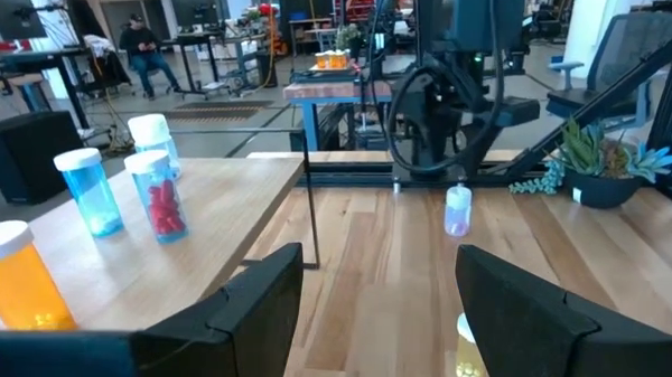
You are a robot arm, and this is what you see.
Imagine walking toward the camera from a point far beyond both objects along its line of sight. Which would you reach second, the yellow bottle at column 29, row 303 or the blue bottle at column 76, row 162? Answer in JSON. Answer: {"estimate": "the yellow bottle"}
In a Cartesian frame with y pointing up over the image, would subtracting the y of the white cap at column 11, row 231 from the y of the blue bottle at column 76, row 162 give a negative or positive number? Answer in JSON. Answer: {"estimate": "positive"}
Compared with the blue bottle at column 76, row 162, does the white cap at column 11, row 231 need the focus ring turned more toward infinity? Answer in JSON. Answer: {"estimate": "no"}
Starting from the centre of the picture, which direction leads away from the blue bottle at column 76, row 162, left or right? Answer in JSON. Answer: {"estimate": "right"}
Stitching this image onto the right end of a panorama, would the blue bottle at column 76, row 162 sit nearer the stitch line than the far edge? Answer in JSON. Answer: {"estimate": "yes"}
